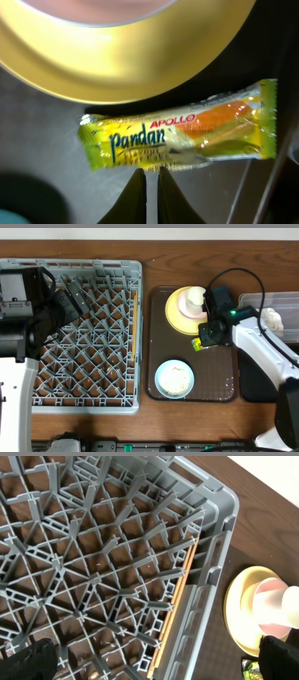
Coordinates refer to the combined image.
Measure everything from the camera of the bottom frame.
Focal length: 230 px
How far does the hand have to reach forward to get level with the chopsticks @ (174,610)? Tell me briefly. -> 24.4 centimetres along the approach axis.
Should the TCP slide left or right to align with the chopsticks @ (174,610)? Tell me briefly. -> Going by the photo, right.
